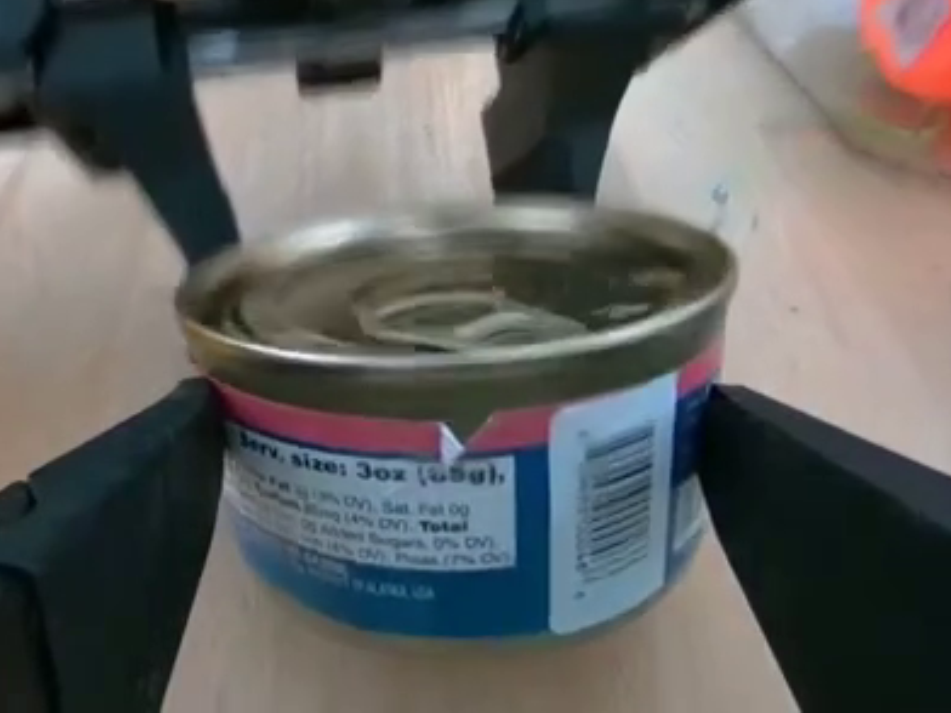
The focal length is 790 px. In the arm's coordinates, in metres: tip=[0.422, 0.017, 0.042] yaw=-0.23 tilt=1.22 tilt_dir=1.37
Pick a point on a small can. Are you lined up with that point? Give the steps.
Small can: at (462, 415)
Going straight down, the gripper lands at: (457, 589)
Error right in the picture: about 0.000 m
Error up in the picture: about -0.012 m (as if seen from straight overhead; perspective puts the point's pixel above the landing spot)
Picture right, in the arm's axes = (cos(yaw), sin(yaw)) = (cos(-0.23), sin(-0.23)) = (0.974, -0.228)
Picture up, in the arm's axes = (-sin(yaw), cos(yaw)) = (0.228, 0.974)
Move = error right * picture right + error up * picture up = 0.000 * (0.974, -0.228) + (-0.012) * (0.228, 0.974) = (-0.003, -0.012) m
New position = tip + move = (0.422, 0.017) + (-0.003, -0.012) = (0.419, 0.005) m
Distance to move = sqrt((-0.003)^2 + (-0.012)^2) = 0.012 m
Lined up (within 0.02 m)? 0.012 < 0.02, so yes
